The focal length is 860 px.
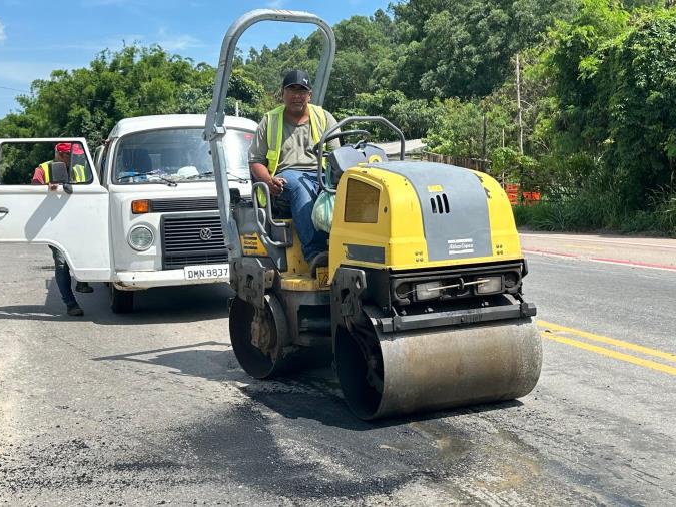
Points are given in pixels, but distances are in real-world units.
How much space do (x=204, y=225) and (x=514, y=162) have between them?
21.1 m

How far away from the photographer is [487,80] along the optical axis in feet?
196

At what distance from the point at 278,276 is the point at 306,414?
96 centimetres

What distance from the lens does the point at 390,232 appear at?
15.5ft

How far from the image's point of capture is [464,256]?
16.1 ft

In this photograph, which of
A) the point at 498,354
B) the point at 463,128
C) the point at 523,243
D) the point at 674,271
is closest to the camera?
the point at 498,354

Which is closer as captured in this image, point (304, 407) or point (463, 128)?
point (304, 407)

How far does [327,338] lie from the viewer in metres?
5.62

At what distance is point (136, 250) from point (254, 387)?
343 cm

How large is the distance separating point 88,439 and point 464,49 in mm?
57546

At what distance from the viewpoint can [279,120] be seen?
6366mm

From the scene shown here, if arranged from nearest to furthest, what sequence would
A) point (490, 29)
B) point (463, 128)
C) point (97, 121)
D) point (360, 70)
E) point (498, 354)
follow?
point (498, 354), point (463, 128), point (97, 121), point (490, 29), point (360, 70)

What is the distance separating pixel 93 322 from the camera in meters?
9.22

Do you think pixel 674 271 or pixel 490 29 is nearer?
pixel 674 271

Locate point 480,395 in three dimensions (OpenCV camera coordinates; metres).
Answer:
(0.84, 0.84, 5.11)

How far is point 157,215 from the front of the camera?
909 centimetres

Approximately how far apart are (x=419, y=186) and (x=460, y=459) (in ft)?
4.95

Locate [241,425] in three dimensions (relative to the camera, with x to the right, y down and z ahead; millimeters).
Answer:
(-580, 1035, 5188)

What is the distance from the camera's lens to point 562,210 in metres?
25.6

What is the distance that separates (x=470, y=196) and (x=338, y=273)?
0.90m

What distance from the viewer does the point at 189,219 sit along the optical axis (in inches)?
359

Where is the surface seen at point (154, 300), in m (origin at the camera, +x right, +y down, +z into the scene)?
(-2.29, 0.58, 10.74)

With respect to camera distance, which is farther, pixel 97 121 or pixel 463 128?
pixel 97 121
